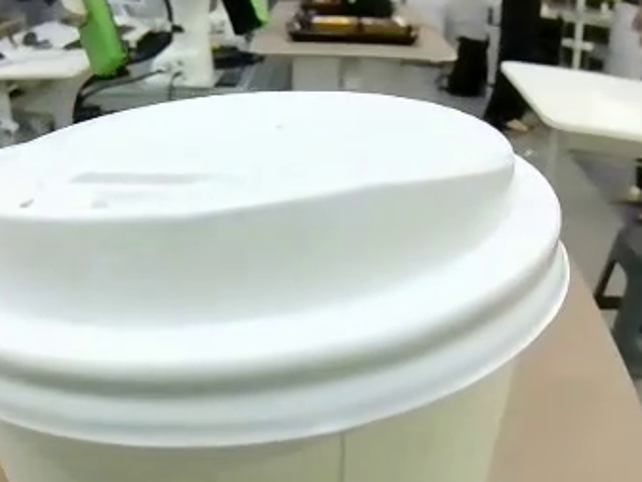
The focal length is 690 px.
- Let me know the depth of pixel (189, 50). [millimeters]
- 2045 mm.
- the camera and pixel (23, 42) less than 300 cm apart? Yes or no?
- Yes.
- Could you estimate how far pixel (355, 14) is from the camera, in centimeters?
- 223.6 cm.
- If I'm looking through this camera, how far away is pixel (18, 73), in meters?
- 2.053 m.
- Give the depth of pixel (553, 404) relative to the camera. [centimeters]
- 58.3 cm.
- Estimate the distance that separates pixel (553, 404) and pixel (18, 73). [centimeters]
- 200.7 cm.
